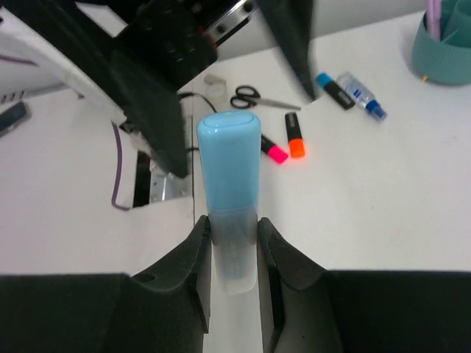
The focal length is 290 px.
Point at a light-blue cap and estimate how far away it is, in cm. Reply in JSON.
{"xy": [229, 135], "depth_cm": 10.5}
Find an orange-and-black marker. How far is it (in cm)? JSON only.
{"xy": [293, 130], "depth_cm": 56.0}
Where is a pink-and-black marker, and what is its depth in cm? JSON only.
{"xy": [270, 148], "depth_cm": 55.1}
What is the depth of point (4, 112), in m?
0.779
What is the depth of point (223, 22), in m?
0.185
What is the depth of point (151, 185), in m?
0.580
